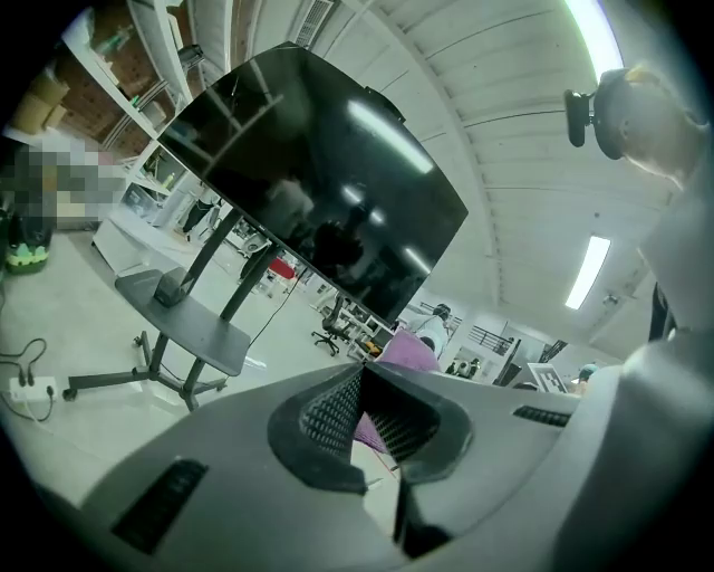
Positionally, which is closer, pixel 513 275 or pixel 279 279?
pixel 513 275

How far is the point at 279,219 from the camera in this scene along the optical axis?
49.4 centimetres

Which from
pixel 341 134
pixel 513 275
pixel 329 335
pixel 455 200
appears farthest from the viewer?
pixel 329 335

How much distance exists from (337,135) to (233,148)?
359 millimetres

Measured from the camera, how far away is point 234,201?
434 mm

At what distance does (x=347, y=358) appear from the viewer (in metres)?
3.369

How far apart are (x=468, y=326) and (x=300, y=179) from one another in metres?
3.996

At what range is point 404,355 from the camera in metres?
0.193

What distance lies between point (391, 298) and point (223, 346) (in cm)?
63.4

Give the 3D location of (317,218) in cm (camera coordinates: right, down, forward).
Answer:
(-13.7, -21.0, 53.2)

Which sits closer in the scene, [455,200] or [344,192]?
[344,192]

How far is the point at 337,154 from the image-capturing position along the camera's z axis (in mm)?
506

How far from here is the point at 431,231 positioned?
0.687 metres

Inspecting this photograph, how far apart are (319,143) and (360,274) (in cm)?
49.1

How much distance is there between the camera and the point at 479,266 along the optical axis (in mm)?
2670

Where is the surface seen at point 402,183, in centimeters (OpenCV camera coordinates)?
(17.2, -38.7, 60.2)

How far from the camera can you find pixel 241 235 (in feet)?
15.182

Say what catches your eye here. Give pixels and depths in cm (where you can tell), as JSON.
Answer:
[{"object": "black screen", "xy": [325, 189], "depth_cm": 52.0}, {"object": "TV stand", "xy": [184, 325]}]
